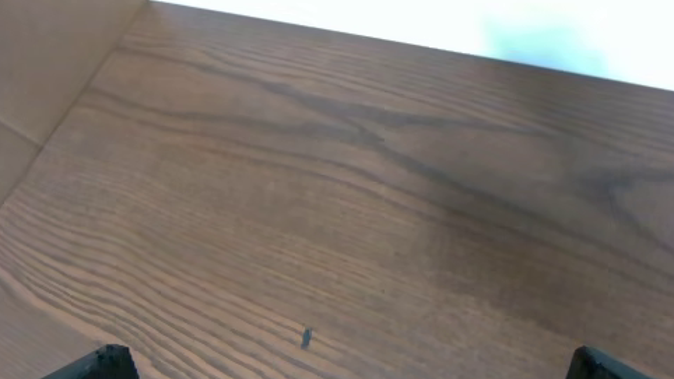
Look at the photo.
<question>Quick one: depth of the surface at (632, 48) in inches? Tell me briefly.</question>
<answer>13.2 inches or so.</answer>
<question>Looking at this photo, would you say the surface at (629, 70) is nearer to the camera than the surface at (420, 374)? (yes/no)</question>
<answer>no</answer>
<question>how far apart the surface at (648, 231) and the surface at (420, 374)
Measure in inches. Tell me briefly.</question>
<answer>About 7.3 inches.</answer>
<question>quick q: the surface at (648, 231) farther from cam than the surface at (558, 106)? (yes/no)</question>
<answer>no</answer>
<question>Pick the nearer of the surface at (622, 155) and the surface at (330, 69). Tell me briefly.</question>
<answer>I'd say the surface at (622, 155).</answer>
